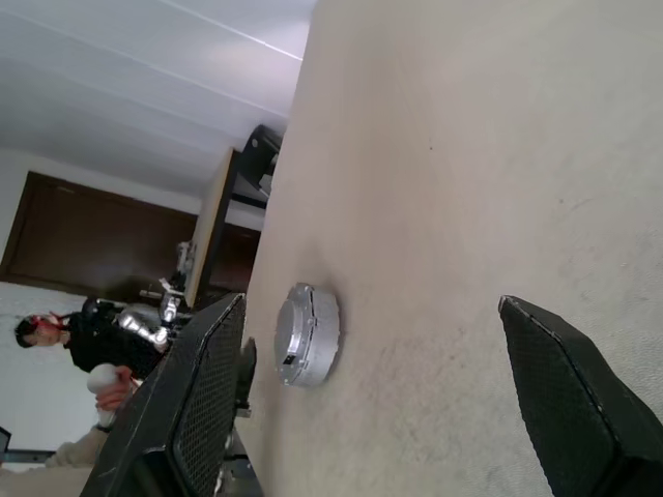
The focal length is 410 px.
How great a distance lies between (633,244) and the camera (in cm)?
14.3

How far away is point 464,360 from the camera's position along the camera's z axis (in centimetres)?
20.7

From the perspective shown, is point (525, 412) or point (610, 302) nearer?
point (525, 412)

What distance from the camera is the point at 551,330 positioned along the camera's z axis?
83mm

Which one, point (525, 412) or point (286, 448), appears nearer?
point (525, 412)

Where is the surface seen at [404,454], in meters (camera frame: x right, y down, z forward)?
(0.045, 0.119, 0.232)

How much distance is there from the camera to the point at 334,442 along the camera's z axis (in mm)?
311

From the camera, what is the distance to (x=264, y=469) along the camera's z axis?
1.454 ft

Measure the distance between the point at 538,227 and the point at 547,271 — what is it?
22 millimetres

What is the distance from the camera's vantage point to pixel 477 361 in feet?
0.65

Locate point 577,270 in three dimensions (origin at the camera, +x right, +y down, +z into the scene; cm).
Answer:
(10.0, 0.9, 16.0)

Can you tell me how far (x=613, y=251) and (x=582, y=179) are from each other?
1.39 inches

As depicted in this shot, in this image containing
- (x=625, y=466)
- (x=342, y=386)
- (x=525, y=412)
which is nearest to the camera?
(x=625, y=466)

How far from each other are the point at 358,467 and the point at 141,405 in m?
0.24

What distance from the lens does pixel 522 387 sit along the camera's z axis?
0.309ft

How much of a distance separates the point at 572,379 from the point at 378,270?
240 mm

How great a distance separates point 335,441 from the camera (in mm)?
310

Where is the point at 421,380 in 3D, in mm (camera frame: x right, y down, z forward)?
(55, 77, 235)

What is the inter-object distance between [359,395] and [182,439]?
248mm

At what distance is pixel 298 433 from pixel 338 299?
0.13m

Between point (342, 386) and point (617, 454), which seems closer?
point (617, 454)

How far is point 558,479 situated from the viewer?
0.08m

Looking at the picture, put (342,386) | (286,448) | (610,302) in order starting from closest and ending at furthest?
(610,302), (342,386), (286,448)
